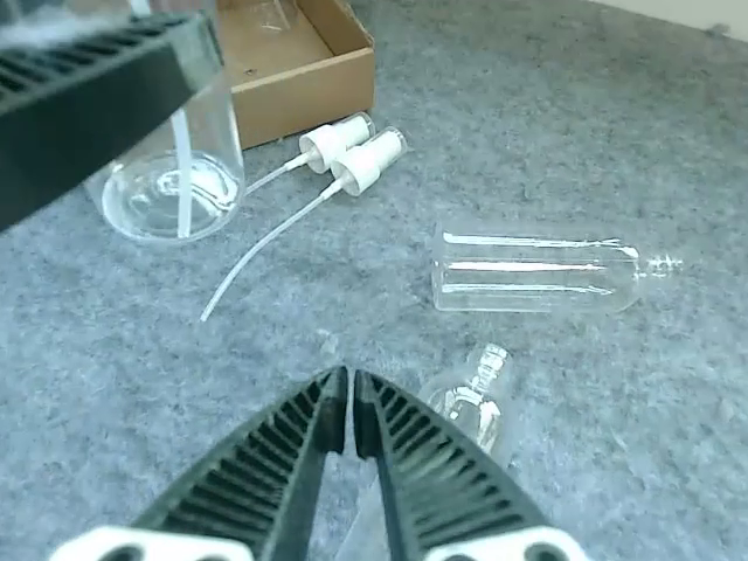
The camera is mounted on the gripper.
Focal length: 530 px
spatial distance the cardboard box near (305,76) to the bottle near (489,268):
14 cm.
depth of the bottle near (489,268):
27 cm.
